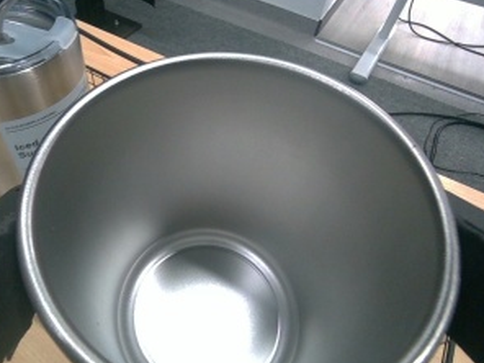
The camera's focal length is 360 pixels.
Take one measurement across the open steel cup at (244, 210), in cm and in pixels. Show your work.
Real size ~ 7.9 cm
Endpoints: (20, 210), (450, 210)
Size in the image = 450 - 20 = 430 px
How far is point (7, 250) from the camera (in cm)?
6.4
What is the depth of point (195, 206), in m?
0.108
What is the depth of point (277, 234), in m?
0.104
